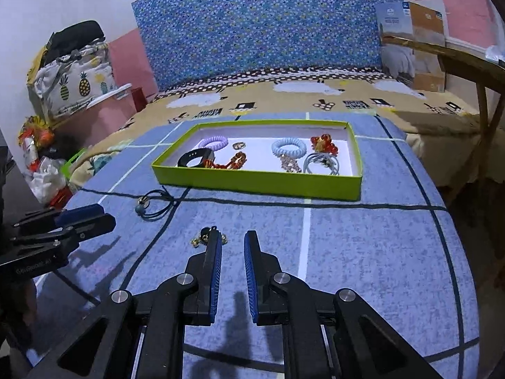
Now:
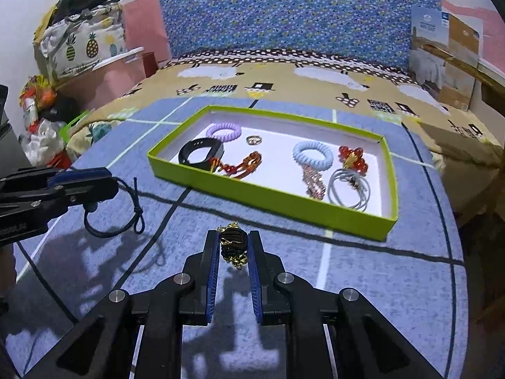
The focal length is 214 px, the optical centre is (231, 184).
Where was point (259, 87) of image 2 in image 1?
[242, 107]
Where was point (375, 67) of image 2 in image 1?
[349, 71]
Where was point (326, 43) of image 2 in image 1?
[301, 57]
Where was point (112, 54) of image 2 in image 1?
[103, 91]
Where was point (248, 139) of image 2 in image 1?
[234, 145]
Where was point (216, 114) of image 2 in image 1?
[205, 130]
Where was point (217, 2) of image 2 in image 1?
[195, 33]
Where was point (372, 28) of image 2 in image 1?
[341, 34]
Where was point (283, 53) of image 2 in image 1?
[262, 73]
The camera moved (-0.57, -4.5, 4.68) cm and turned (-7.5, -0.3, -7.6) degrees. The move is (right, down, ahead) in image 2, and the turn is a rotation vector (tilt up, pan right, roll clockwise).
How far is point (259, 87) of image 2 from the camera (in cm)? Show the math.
In image 1: (242, 107)
Lens distortion: too large to triangulate
Depth by eye ≈ 67.5 cm
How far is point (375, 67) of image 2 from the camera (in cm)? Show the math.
In image 1: (349, 71)
Lens distortion: too large to triangulate
Depth by eye ≈ 92.6 cm
